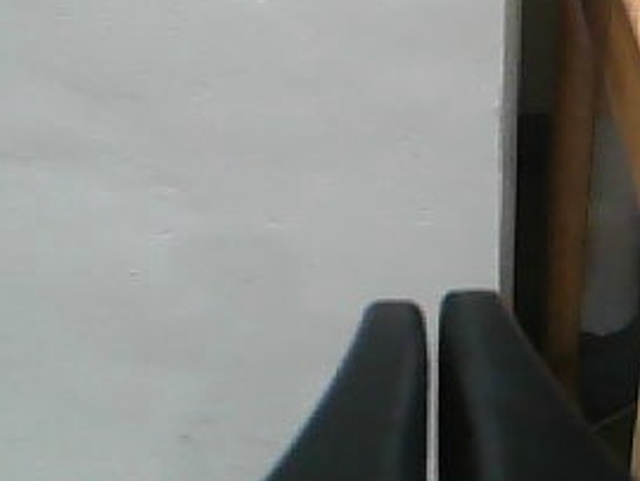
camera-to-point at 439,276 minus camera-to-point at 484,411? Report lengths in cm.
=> 85.8
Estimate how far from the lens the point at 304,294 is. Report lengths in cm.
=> 97.1
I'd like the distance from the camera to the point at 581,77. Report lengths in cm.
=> 103.8
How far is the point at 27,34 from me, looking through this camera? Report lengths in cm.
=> 84.3
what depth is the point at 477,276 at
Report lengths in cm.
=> 95.2
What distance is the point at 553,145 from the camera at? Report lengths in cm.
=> 112.6
